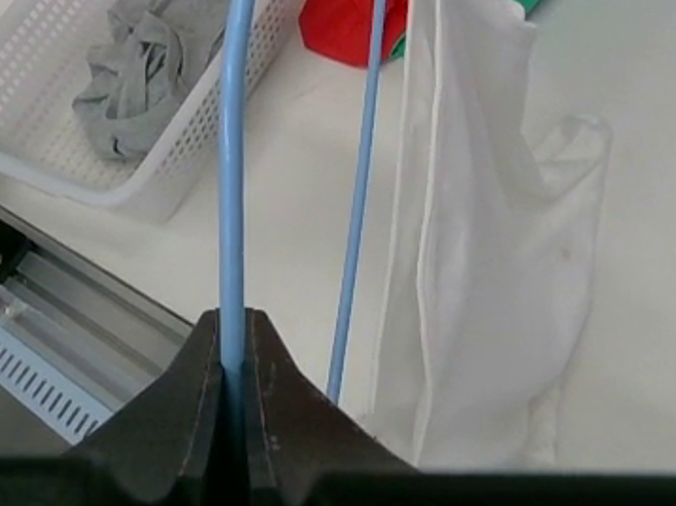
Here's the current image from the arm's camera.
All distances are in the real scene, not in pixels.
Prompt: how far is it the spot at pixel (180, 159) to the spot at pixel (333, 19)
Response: The actual distance between the spot at pixel (180, 159) and the spot at pixel (333, 19) is close to 20.5 cm.

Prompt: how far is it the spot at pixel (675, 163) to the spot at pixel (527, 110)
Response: The actual distance between the spot at pixel (675, 163) and the spot at pixel (527, 110) is close to 11.3 cm.

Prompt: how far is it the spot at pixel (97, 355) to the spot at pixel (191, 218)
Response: The actual distance between the spot at pixel (97, 355) and the spot at pixel (191, 218) is close to 14.3 cm.

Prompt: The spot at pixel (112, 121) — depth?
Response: The spot at pixel (112, 121) is at a depth of 62.0 cm.

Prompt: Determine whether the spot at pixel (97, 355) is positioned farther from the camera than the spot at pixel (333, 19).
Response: nope

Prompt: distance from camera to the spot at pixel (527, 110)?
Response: The distance from the camera to the spot at pixel (527, 110) is 60.9 cm.

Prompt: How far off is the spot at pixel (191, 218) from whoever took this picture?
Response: Relative to the camera, the spot at pixel (191, 218) sits at a depth of 63.6 cm.

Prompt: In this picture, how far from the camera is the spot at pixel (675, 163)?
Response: The image puts the spot at pixel (675, 163) at a depth of 56.1 cm.

